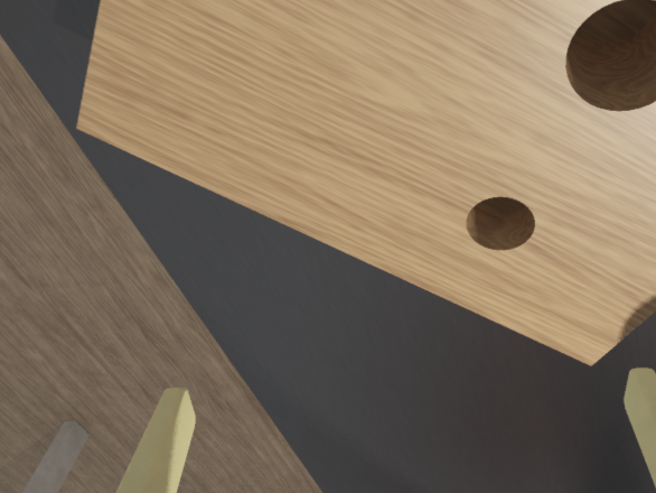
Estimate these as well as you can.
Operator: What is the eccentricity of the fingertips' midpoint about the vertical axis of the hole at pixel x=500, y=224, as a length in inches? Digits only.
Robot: 2.2
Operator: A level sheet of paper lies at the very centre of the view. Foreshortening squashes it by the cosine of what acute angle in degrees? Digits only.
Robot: 43
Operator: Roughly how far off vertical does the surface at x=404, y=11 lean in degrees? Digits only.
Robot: 90
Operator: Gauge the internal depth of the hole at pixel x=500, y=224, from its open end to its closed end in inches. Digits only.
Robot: 0.9
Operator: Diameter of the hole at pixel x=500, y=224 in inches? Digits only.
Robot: 0.9
